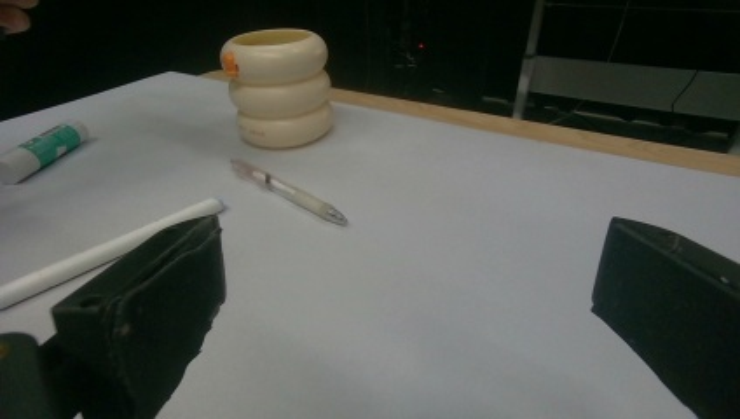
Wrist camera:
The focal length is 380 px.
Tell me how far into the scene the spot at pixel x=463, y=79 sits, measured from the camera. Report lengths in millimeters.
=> Roughly 1843 millimeters from the viewpoint.
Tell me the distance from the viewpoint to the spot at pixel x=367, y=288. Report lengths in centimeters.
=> About 23.1 centimeters from the camera.
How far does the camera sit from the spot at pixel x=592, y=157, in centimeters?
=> Roughly 35.3 centimeters from the viewpoint.
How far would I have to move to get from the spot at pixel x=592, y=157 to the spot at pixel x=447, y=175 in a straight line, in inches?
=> About 5.6 inches, straight-line.
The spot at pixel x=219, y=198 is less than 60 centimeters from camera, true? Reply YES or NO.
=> YES
